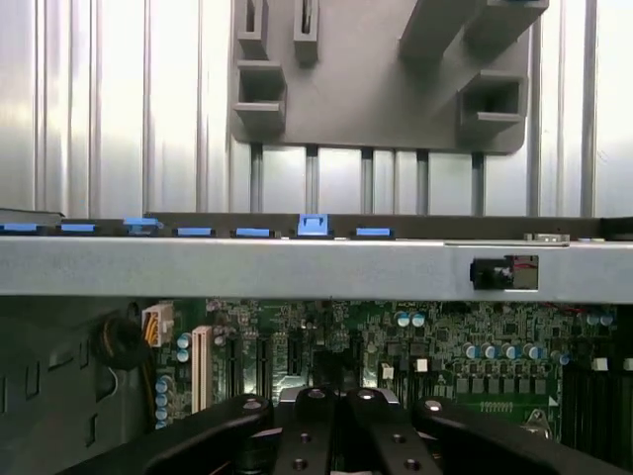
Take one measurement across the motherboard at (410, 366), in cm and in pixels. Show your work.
Actual size ≈ 27.6 cm
Opposite edges: (156, 360), (563, 371)
Size in the image = sqrt((563 - 156)^2 + (371 - 360)^2) = 407 px
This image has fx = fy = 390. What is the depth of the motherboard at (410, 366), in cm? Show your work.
Depth = focal length * actual size / size in the image = 390 * 27.6 / 407 = 26.4 cm
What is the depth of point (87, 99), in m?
0.278
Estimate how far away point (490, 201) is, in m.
0.280
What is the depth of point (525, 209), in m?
0.279
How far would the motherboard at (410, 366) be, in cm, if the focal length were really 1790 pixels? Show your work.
Depth = focal length * actual size / size in the image = 1790 * 27.6 / 407 = 121.4 cm
